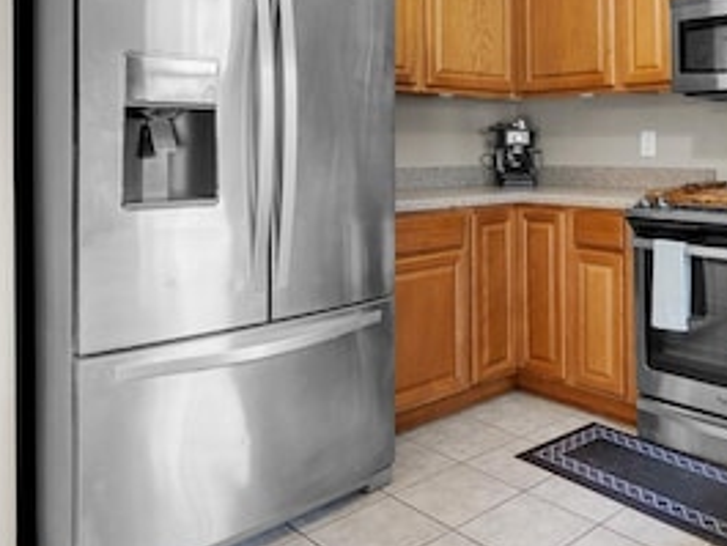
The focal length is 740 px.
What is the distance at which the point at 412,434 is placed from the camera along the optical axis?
3.26 meters

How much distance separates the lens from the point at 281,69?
2286mm

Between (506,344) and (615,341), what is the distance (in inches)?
22.9

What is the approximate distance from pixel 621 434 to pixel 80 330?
203 cm

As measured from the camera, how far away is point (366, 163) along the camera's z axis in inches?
99.6

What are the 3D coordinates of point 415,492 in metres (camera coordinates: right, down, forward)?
(0.21, 0.74, 2.76)

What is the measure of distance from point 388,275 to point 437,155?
1389 mm

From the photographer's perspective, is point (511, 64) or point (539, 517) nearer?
point (539, 517)

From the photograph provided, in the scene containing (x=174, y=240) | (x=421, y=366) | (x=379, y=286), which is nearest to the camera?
(x=174, y=240)

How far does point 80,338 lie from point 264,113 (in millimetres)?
746

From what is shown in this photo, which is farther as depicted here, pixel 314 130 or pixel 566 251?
pixel 566 251

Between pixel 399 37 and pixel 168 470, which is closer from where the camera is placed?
pixel 168 470

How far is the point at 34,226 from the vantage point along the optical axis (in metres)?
2.37

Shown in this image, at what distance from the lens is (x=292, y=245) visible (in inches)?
94.6

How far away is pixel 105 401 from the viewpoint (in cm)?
220

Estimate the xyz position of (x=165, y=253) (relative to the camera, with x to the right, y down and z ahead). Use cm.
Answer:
(-50, -7, 221)

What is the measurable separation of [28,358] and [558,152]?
2.57m

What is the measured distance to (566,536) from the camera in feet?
7.76

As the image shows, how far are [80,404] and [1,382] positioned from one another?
26 cm

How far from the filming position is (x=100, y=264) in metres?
2.14

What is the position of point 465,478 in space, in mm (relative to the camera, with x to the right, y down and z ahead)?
(393, 724, 2820)

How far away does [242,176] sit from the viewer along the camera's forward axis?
2.28m

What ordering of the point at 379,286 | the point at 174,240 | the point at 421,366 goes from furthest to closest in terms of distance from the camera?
the point at 421,366 → the point at 379,286 → the point at 174,240
